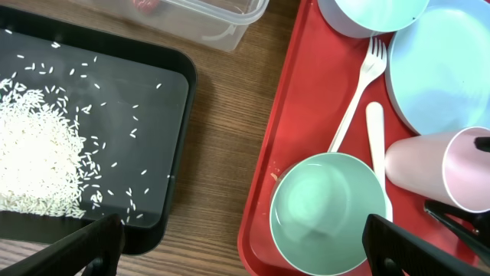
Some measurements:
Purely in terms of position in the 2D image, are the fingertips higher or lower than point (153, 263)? higher
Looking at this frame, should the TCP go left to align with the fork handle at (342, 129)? no
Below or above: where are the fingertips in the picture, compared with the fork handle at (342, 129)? below
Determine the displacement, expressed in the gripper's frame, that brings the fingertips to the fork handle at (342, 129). right by 112 mm, down by 43 mm, forward by 190 mm
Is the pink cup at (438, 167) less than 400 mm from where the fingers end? yes
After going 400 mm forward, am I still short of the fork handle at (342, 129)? no
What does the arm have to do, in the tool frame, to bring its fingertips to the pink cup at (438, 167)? right by 181 mm, down by 53 mm, forward by 125 mm
